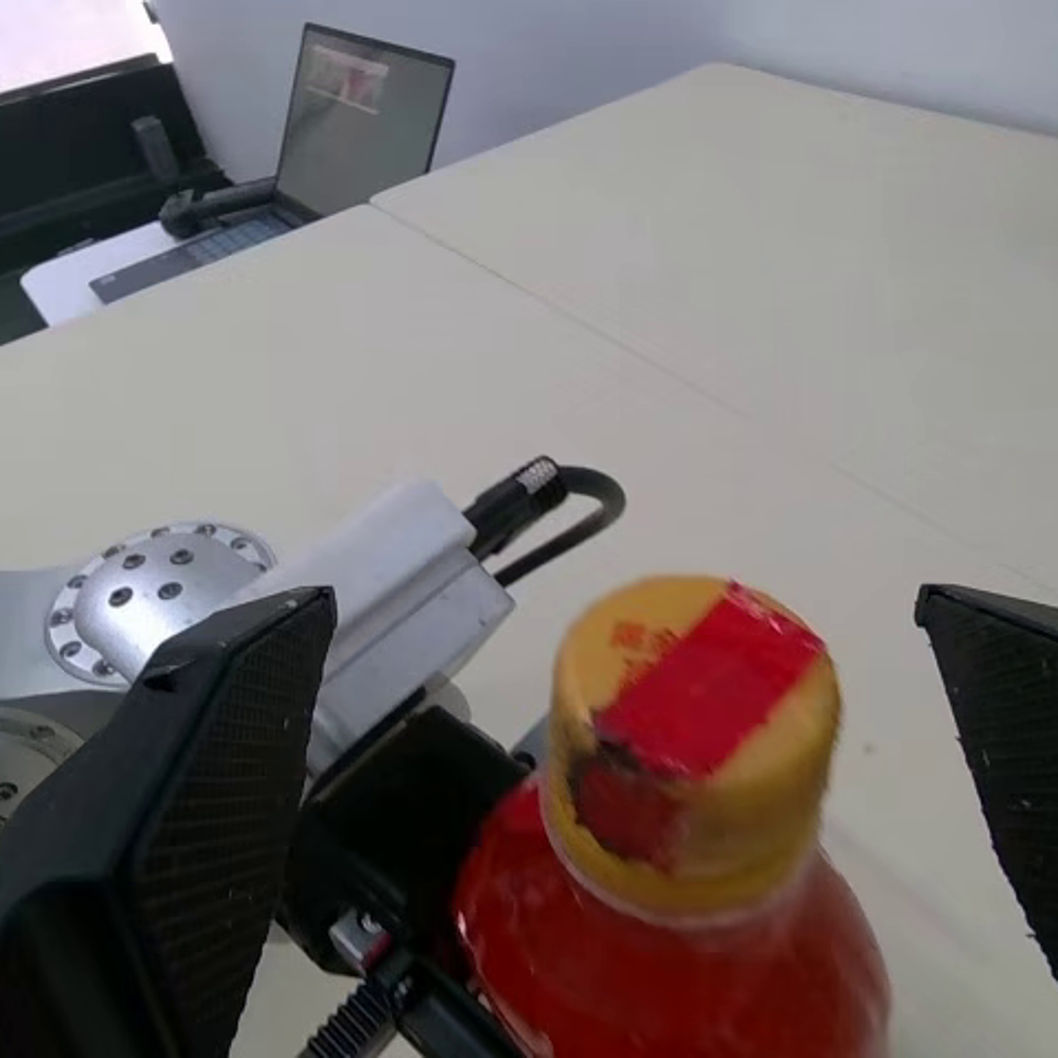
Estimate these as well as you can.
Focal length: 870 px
Input: Which side edge of the image is the laptop close to, left or right?
Output: left
Input: Which image direction, right or left, takes a centred tool away from the laptop?
Output: right
Input: If the camera may only move in a straight line, which of the bottle near (653, 904) or the laptop is the longer trip to bump?
Output: the laptop
